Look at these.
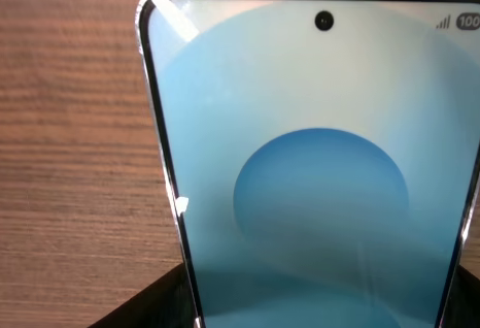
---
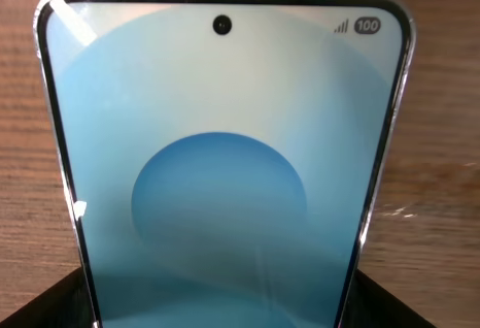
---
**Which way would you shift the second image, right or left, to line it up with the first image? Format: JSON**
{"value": "right"}

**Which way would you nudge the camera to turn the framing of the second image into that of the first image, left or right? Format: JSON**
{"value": "left"}

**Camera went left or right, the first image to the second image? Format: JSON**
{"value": "right"}

